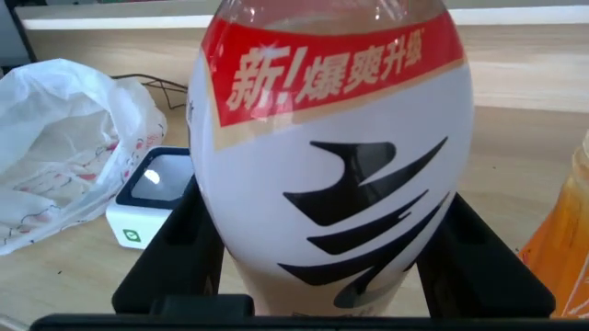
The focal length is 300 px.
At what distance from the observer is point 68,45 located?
0.737 m

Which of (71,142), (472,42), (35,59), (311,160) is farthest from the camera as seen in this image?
(35,59)

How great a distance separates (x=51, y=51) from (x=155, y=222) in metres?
0.649

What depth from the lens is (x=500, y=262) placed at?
0.073m

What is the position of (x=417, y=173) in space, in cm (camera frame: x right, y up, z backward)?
(2.7, -0.2, -6.5)

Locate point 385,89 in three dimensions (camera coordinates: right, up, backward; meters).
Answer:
(0.018, 0.014, -0.057)

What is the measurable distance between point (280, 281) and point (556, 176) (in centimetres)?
43.0

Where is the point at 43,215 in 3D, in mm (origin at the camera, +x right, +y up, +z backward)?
(-334, -68, -401)

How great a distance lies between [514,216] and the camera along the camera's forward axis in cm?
32.8

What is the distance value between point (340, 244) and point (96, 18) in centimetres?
67.8

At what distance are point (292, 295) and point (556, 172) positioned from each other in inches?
16.99

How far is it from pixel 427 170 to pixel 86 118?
2.169 feet

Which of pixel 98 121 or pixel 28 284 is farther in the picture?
pixel 98 121

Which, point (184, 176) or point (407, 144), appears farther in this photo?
point (184, 176)

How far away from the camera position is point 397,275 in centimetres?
8.2

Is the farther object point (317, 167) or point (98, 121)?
point (98, 121)

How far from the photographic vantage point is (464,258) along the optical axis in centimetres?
7.4

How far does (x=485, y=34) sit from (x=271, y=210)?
0.491m

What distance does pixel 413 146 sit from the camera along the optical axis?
0.205 ft

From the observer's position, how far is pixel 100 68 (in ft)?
2.508

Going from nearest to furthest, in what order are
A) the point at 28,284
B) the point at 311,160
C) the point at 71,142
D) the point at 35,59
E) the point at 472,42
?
the point at 311,160
the point at 28,284
the point at 472,42
the point at 71,142
the point at 35,59

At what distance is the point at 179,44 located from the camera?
0.638 meters

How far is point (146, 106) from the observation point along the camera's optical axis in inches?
19.02
